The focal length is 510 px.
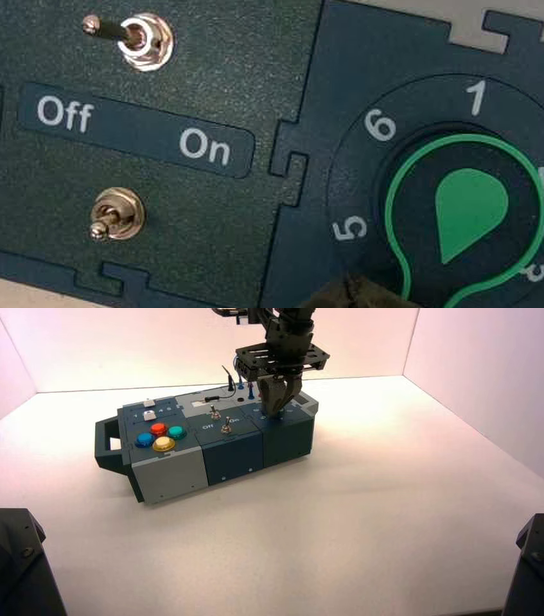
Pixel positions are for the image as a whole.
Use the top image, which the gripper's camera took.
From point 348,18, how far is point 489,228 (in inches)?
2.80

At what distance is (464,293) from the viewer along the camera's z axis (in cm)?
12.8

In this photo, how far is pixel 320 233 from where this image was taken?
0.503 ft

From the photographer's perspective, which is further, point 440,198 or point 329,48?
point 329,48

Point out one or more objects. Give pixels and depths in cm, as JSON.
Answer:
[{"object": "knob", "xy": [471, 214], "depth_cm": 12.4}]

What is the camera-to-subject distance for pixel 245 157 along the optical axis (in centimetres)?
15.6

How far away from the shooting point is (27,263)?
17.3 centimetres

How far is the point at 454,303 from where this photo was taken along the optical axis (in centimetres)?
13.2

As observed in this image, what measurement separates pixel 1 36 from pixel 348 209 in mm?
121

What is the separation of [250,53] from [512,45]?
75 millimetres

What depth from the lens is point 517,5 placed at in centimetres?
13.9

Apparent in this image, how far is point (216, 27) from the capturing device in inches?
6.12

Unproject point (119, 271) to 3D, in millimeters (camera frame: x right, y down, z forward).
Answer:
(-50, 39, 167)

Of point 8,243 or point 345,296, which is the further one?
point 8,243

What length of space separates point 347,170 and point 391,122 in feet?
0.06

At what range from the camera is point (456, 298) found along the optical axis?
5.14 inches

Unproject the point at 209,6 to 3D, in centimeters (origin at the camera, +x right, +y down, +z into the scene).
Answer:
(-1.8, -4.3, 15.6)

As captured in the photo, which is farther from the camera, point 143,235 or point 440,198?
point 143,235
